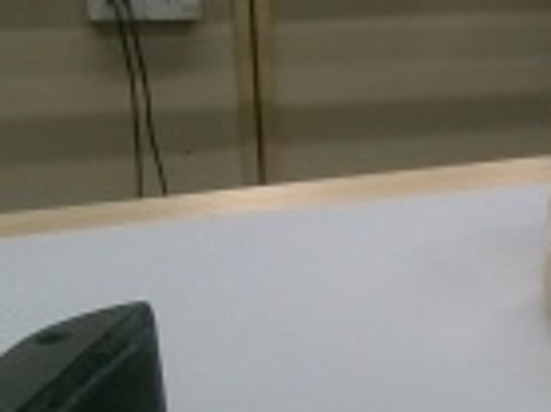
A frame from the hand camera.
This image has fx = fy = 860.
- Can you tell me which is farther away, the surface at <271, 243> or the surface at <267, 314>?
- the surface at <271, 243>
- Estimate how far from the lens the surface at <342, 374> is. (in mm)
- approximately 332 mm
- farther from camera: the surface at <299, 89> than the surface at <338, 310>? (yes/no)
- yes
